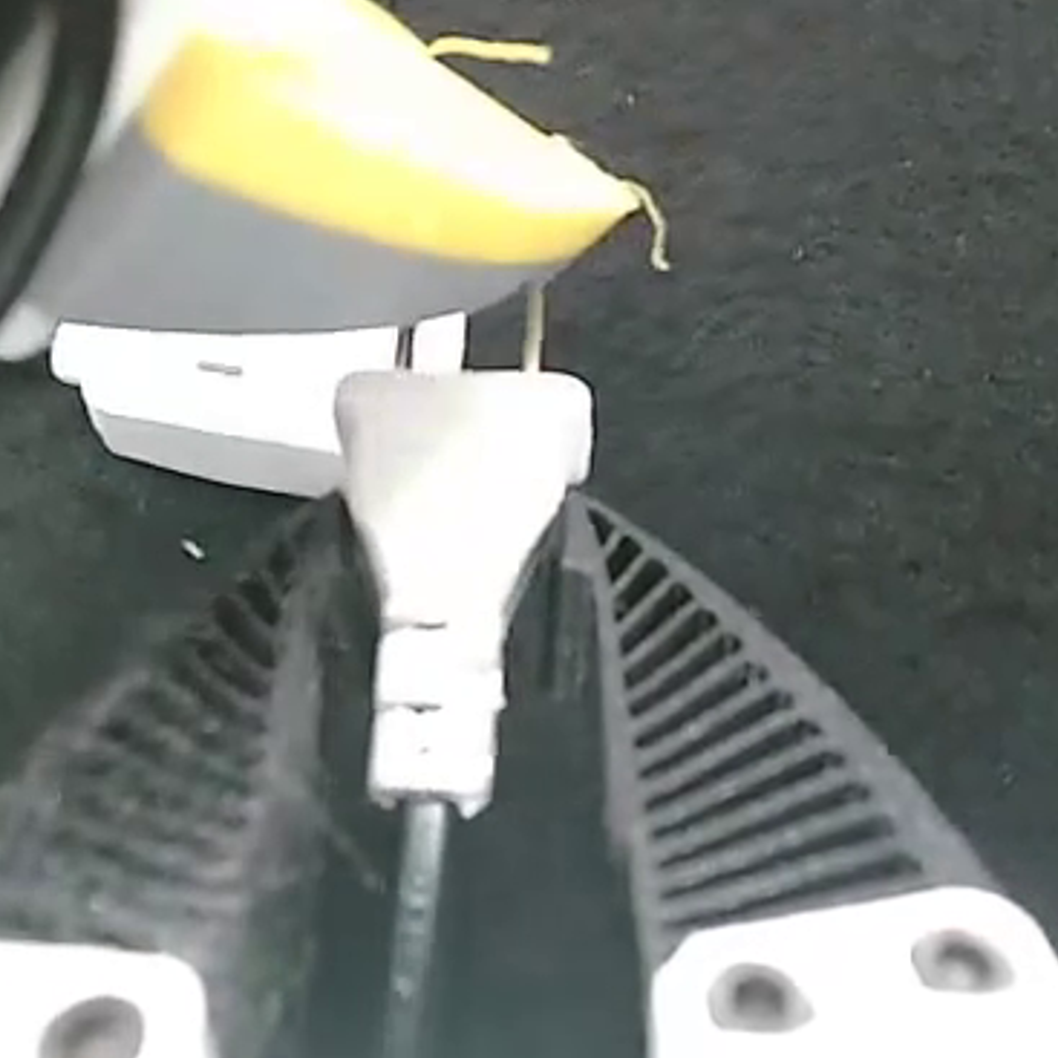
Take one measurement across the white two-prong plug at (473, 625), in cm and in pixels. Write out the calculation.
Physical size ≈ 4.0 cm
Edges: (462, 373), (482, 808)
Size in the image = sqrt((482 - 462)^2 + (808 - 373)^2) = 435 px
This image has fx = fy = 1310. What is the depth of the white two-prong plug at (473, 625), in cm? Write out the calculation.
Distance from the camera = focal length * physical size / size in the image = 1310 * 4.0 / 435 = 12.0 cm
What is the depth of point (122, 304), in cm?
8.5
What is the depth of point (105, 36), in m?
0.073
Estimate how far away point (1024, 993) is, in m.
0.073
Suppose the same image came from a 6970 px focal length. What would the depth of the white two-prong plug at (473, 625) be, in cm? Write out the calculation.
Distance from the camera = focal length * physical size / size in the image = 6970 * 4.0 / 435 = 64.1 cm
